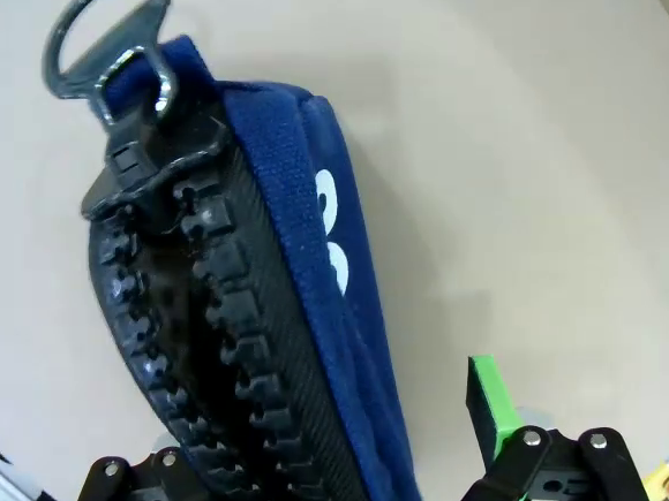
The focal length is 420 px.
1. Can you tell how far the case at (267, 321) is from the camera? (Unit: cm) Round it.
About 7 centimetres.
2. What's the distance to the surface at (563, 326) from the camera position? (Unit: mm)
About 185 millimetres.
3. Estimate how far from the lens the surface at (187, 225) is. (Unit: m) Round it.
About 0.07 metres.
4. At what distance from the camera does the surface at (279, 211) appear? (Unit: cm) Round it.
About 7 centimetres.
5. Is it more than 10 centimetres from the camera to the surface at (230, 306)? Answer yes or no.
No.
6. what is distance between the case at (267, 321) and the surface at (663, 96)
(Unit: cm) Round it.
About 21 centimetres.
